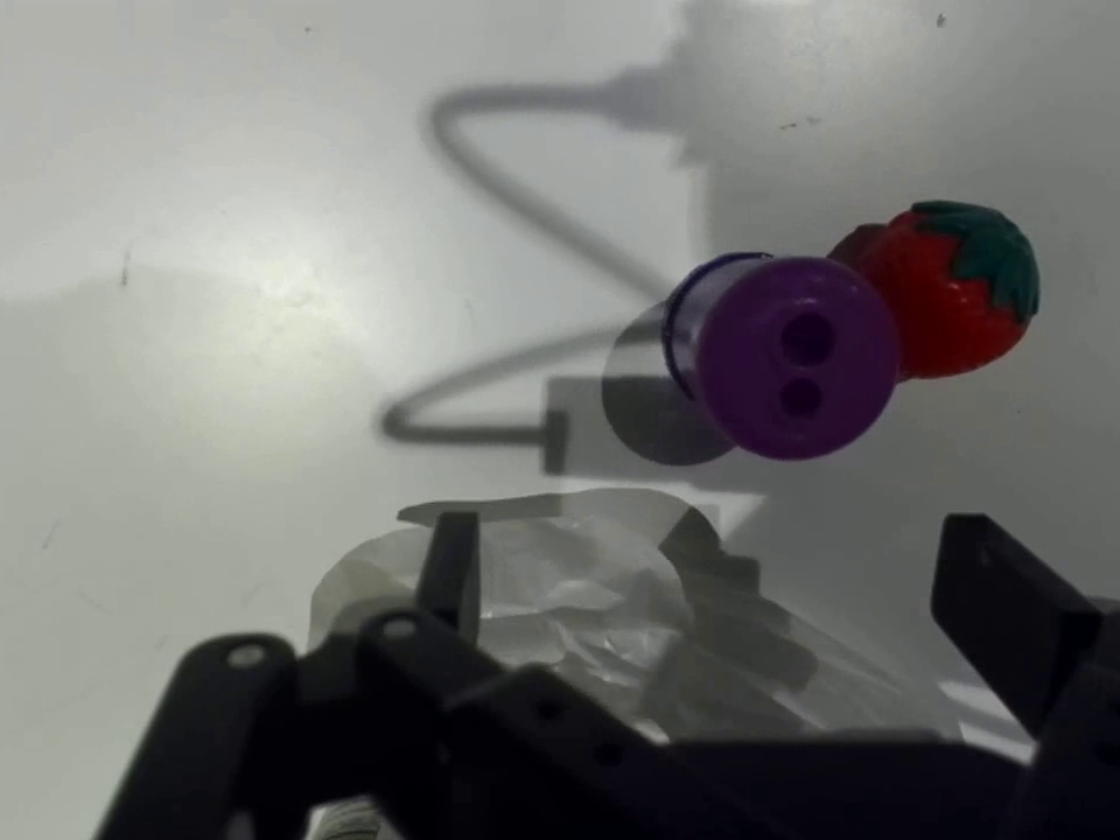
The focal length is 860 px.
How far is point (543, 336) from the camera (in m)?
0.242
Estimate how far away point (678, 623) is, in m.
0.207
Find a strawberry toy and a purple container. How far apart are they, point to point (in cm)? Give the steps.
Strawberry toy: pixel (949, 299), depth ~ 19.6 cm
Purple container: pixel (799, 361), depth ~ 18.5 cm
Offset across the image ~ 4.0 cm
Depth offset = 19.6 - 18.5 = 1.1 cm
Straight-line distance = sqrt(offset across the image**2 + depth offset**2) = sqrt(4.0**2 + 1.1**2) = 4.1 cm
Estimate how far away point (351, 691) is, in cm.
11.1
